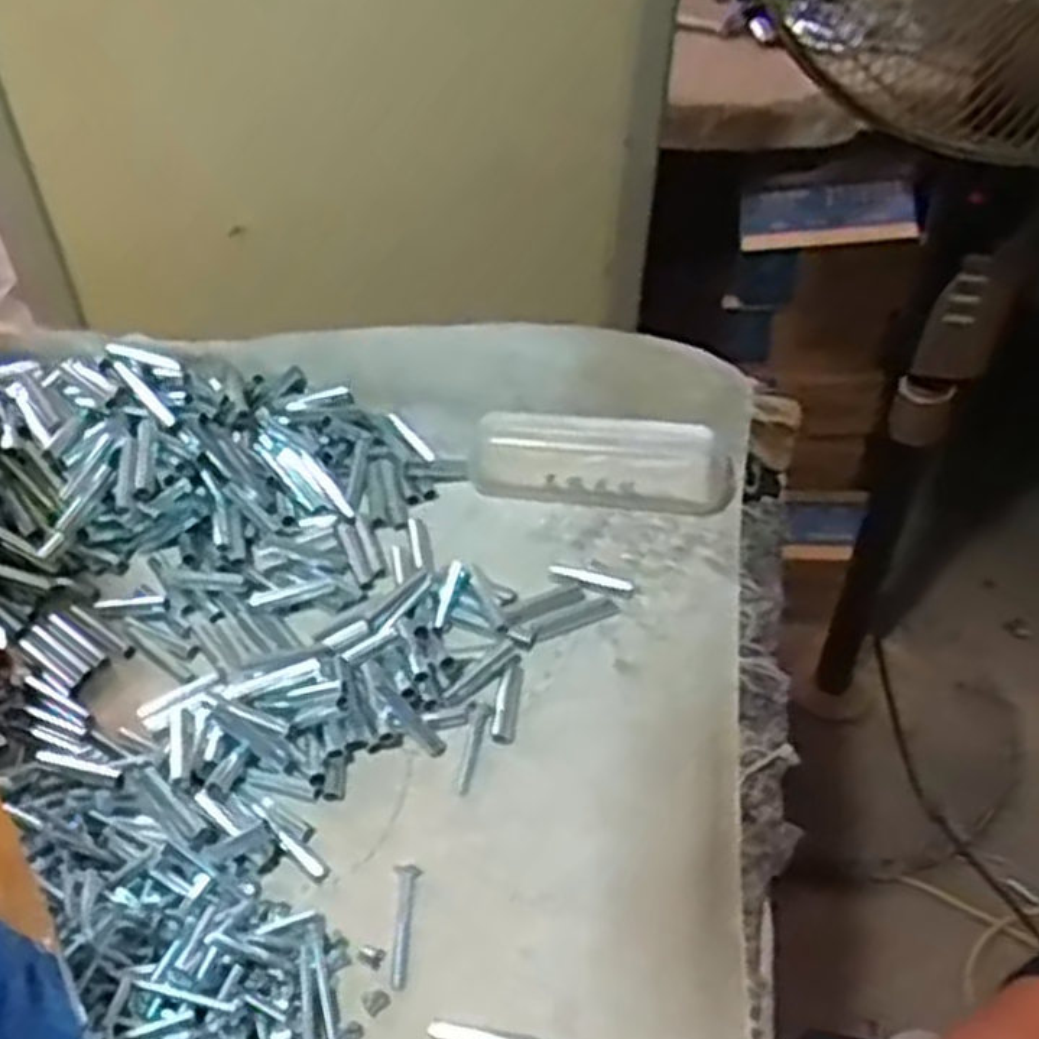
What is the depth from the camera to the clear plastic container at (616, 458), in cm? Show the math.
Opposite edges: (472, 448), (731, 474)
Physical size across the view ≈ 14.5 cm
Apparent size = √((731 - 472)² + (474 - 448)²) = 260 px
Focal length ≈ 1100 px
Depth = focal length · physical size / apparent size = 1100 · 14.5 / 260 = 61.3 cm
